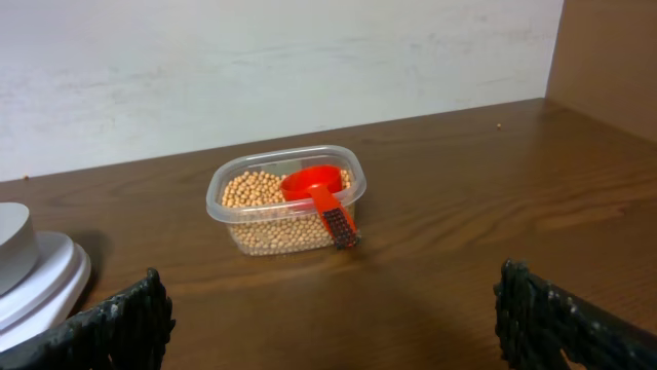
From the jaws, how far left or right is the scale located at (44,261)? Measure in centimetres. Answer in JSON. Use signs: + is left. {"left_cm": 27.3}
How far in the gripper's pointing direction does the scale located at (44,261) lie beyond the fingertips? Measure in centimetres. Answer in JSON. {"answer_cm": 18.6}
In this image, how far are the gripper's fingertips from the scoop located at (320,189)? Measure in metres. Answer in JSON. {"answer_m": 0.212}
